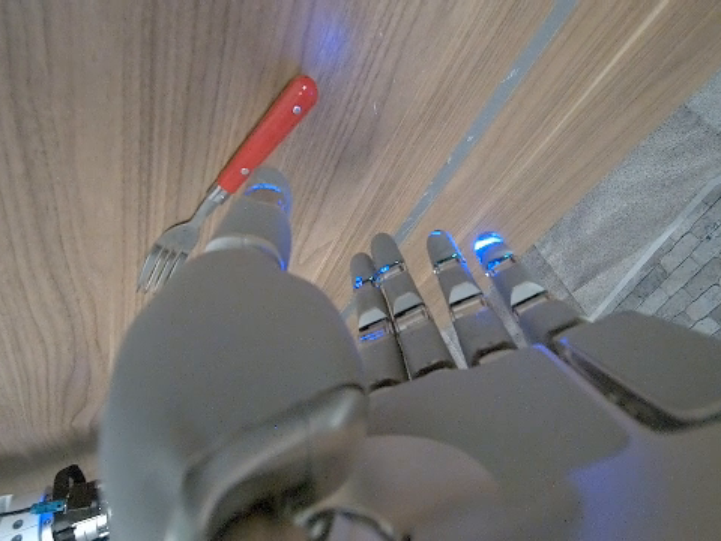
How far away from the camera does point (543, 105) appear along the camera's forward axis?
0.308 meters

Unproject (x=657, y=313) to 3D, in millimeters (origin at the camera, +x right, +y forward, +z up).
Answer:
(375, 431, -51)

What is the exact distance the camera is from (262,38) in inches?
7.17

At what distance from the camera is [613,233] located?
468 millimetres

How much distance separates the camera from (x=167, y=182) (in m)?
0.217

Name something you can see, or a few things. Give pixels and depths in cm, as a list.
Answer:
- fork (230, 179): 22.3 cm

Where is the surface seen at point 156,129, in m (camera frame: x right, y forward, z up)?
(-0.118, 0.193, 0.074)

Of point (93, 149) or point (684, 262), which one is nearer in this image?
point (93, 149)

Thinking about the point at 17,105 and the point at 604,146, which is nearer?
the point at 17,105

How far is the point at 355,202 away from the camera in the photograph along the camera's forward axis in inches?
11.75

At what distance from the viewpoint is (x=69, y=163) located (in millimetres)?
186

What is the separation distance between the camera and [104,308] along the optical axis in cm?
27.2

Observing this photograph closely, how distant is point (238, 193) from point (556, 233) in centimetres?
47.4

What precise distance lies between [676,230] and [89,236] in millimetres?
607

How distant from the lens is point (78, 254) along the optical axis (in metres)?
0.228

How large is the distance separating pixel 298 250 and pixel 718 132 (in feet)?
1.623

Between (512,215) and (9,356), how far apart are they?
0.527m

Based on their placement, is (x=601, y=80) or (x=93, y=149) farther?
(x=601, y=80)
